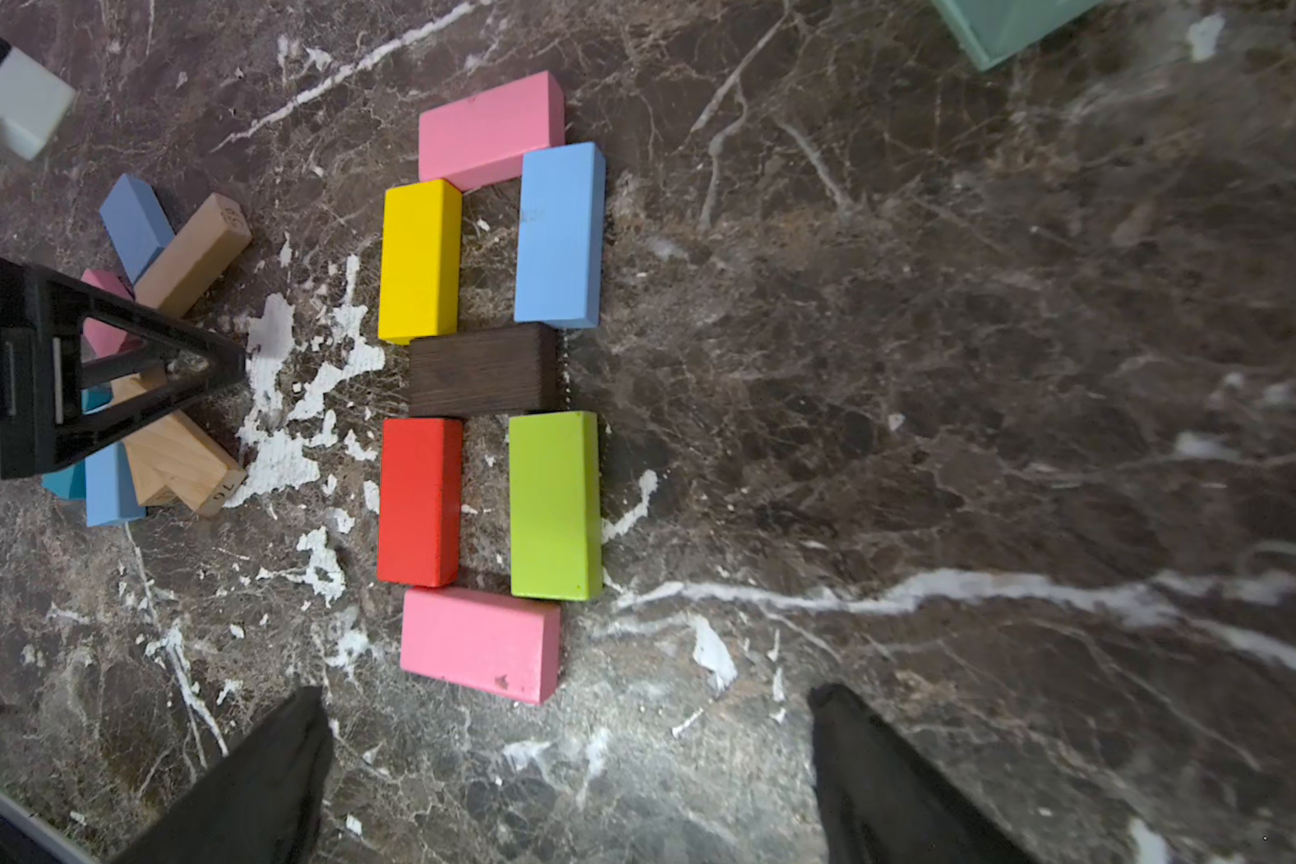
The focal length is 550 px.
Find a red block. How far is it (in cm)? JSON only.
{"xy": [422, 445], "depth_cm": 21.7}
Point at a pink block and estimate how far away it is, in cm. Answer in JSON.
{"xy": [477, 136], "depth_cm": 21.8}
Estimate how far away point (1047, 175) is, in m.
0.156
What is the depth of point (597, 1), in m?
0.219
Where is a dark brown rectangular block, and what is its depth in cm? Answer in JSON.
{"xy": [482, 372], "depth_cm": 20.8}
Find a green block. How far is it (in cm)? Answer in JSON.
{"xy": [553, 455], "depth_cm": 19.4}
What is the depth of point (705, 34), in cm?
20.0
